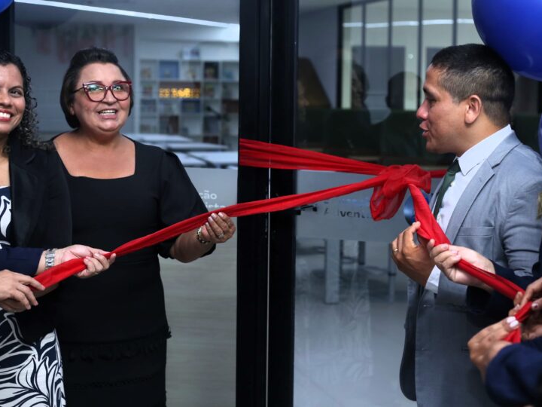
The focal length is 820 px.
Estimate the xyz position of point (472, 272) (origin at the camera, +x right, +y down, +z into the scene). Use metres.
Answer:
(0.51, 0.17, 2.09)

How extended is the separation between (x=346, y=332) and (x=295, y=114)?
101cm

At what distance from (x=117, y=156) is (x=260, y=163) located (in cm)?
60

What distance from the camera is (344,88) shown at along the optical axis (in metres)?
3.48

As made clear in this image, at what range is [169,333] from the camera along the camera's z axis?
3069mm

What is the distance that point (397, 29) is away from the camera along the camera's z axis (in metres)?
3.47

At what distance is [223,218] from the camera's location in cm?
282

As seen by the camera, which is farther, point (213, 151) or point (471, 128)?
point (213, 151)

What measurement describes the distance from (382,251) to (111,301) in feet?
3.94

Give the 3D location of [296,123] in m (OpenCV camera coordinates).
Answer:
(0.11, -0.33, 3.40)

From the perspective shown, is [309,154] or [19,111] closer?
[19,111]

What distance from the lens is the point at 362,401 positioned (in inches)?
143

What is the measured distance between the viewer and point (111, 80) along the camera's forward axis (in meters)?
2.91

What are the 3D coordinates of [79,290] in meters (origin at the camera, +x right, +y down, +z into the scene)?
(-0.68, 0.31, 2.90)

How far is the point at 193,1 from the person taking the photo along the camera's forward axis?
338 cm

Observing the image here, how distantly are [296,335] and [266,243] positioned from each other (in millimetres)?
467

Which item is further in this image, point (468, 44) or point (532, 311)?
point (468, 44)

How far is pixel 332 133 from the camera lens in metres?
3.50

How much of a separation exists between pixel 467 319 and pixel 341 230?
1.07 meters

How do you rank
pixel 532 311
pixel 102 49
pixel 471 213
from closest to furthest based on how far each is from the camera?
1. pixel 532 311
2. pixel 471 213
3. pixel 102 49

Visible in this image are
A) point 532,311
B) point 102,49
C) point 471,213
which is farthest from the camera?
point 102,49

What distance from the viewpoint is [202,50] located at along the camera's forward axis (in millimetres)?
3378

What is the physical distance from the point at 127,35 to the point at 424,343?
1.81 metres
